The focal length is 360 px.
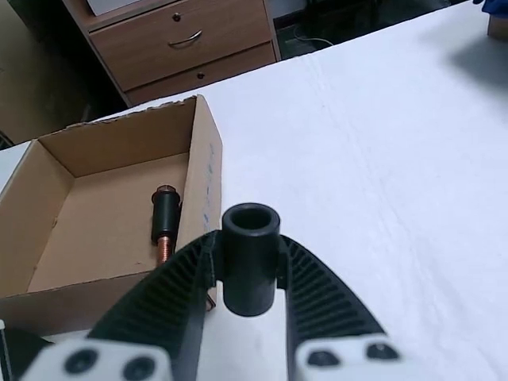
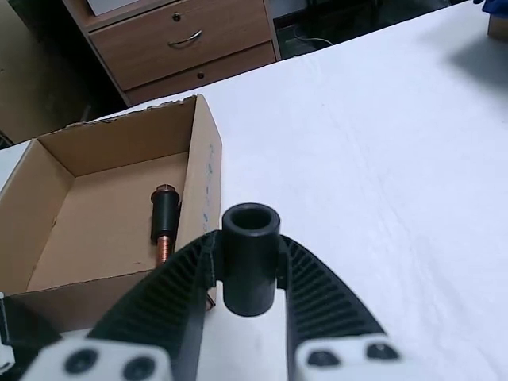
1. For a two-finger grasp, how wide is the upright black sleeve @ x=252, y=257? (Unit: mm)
22 millimetres
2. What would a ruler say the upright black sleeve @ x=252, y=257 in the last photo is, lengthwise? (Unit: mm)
44 millimetres
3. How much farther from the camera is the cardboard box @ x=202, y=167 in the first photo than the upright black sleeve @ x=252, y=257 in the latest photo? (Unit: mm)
113 millimetres
